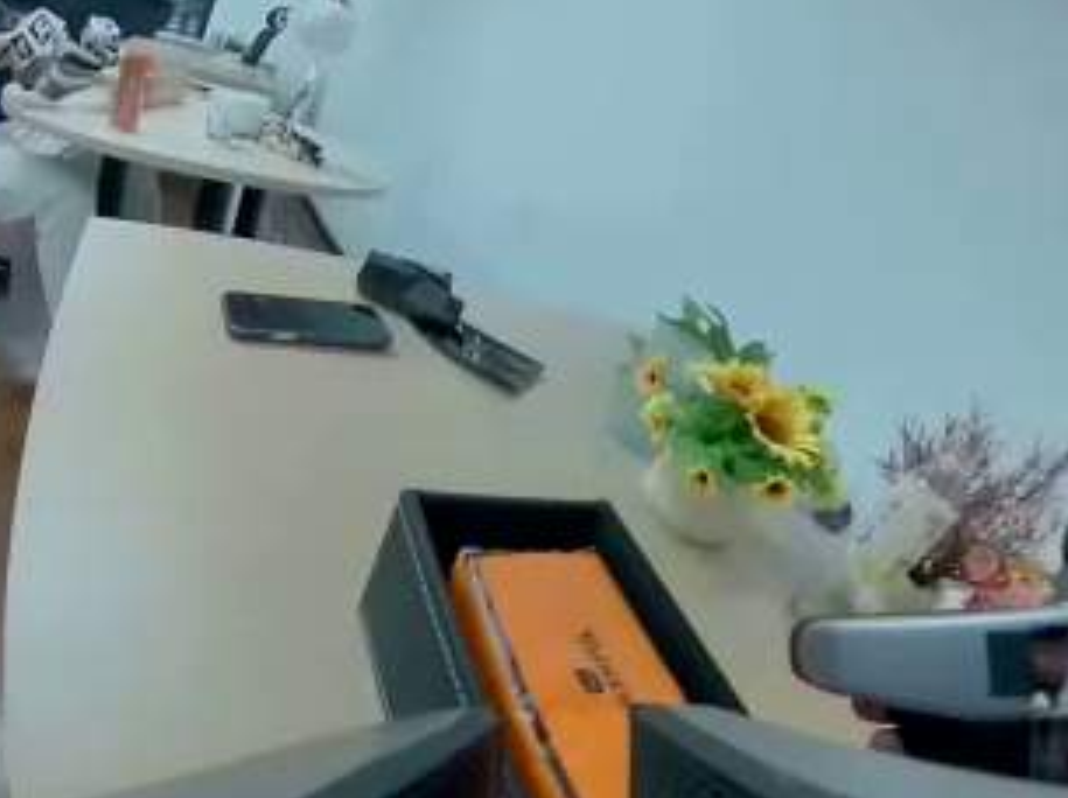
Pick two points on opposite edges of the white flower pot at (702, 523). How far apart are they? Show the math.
Real span ≈ 10.7 cm
Opposite edges: (642, 477), (738, 528)
Span in pixels = sqrt((738 - 642)^2 + (528 - 477)^2) = 109 px
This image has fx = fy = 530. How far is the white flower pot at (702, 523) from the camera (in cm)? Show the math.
Distance from the camera = focal length * real span / span in pixels = 530 * 10.7 / 109 = 52.0 cm
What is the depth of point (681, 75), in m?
1.131
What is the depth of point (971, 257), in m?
0.732
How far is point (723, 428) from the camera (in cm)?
45.9
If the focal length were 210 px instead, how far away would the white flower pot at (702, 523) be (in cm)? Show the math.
Distance from the camera = focal length * real span / span in pixels = 210 * 10.7 / 109 = 20.6 cm
